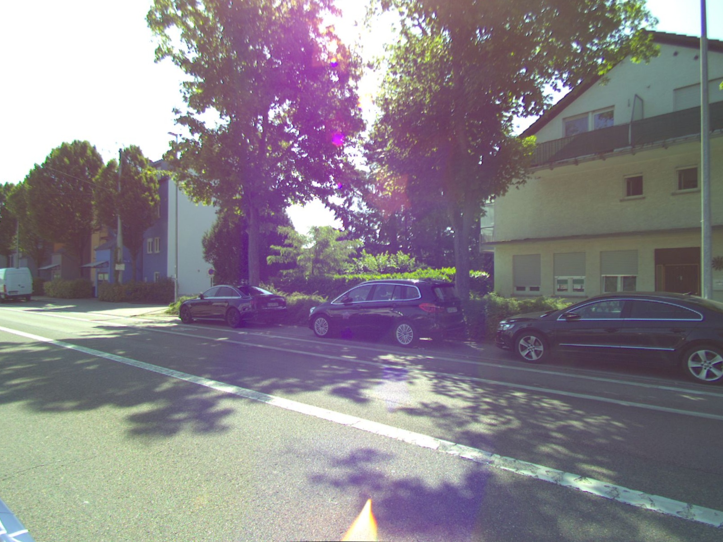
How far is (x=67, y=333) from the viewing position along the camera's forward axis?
12447 millimetres

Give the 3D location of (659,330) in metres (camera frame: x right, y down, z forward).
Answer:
(4.91, 0.96, 7.72)

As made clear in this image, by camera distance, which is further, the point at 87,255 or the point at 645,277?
the point at 87,255

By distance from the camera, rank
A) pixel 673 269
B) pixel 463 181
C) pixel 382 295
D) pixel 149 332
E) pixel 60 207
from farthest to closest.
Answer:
pixel 60 207
pixel 673 269
pixel 149 332
pixel 463 181
pixel 382 295

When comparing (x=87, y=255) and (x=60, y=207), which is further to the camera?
(x=87, y=255)

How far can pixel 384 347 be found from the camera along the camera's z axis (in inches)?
440

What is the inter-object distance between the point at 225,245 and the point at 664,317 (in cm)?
2148

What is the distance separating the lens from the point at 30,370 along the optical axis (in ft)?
22.9

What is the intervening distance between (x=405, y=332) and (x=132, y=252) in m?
28.2

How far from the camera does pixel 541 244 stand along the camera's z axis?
19.3m

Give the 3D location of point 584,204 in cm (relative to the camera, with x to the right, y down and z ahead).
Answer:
(880, -256, 1824)

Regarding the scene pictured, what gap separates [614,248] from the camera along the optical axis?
1748 centimetres

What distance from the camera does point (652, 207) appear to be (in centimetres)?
1660

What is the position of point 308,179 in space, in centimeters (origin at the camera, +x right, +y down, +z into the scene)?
(-243, -409, 2067)

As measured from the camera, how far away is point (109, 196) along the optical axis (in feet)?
103

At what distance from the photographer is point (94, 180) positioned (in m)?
31.1

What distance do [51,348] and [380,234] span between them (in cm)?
2690

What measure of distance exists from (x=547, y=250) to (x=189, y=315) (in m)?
14.7

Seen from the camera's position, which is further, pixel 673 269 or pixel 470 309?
pixel 673 269

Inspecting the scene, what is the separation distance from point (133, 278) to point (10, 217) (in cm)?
3069

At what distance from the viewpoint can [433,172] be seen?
12208 mm

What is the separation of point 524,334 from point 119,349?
843 cm

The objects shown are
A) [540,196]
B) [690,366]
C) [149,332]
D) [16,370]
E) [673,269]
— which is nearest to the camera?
[16,370]
